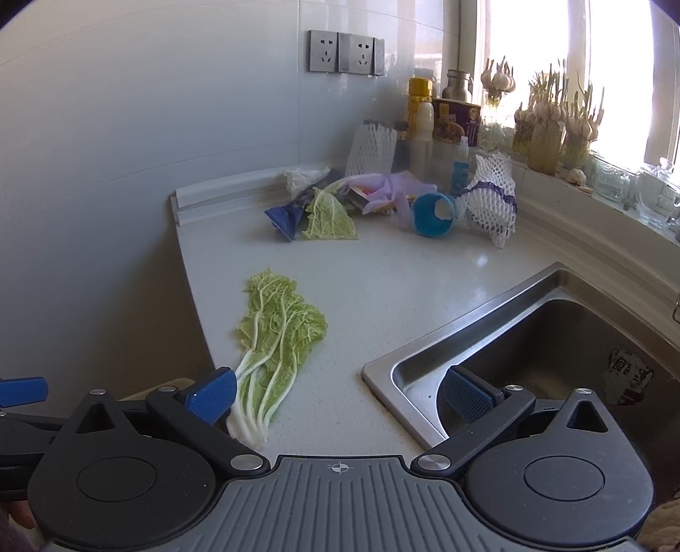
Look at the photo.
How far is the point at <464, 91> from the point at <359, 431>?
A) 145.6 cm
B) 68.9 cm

B)

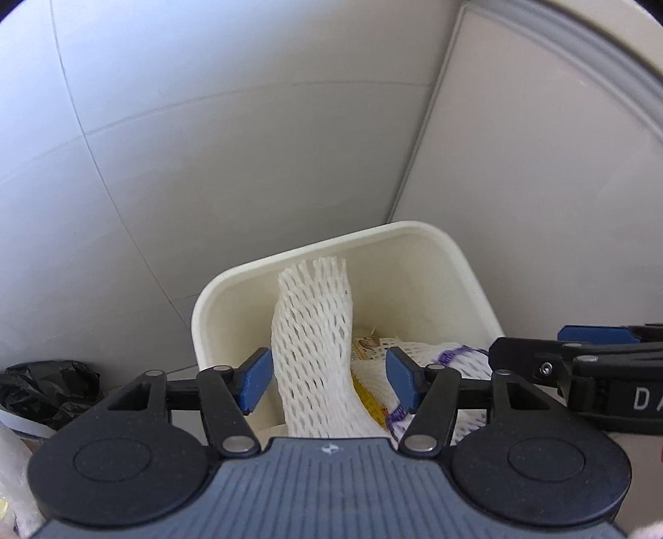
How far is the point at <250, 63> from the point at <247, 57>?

0.6 cm.

